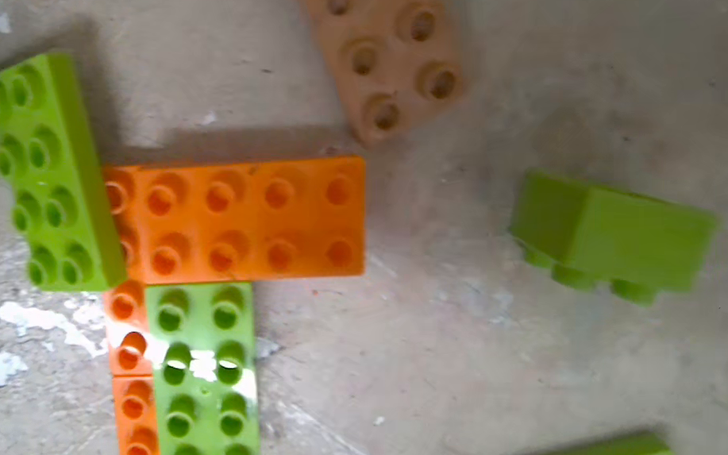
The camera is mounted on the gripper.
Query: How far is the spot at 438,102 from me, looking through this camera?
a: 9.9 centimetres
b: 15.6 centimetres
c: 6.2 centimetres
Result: b: 15.6 centimetres
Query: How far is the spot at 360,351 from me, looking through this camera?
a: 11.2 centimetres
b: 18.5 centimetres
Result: b: 18.5 centimetres
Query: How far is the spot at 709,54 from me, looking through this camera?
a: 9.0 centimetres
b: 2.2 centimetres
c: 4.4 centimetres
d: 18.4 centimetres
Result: d: 18.4 centimetres
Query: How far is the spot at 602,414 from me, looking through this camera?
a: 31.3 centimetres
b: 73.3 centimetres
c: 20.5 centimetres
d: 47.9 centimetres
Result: c: 20.5 centimetres
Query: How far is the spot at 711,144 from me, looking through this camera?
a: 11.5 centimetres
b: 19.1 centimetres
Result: b: 19.1 centimetres
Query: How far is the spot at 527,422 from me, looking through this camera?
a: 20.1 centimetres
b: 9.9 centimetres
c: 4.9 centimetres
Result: a: 20.1 centimetres
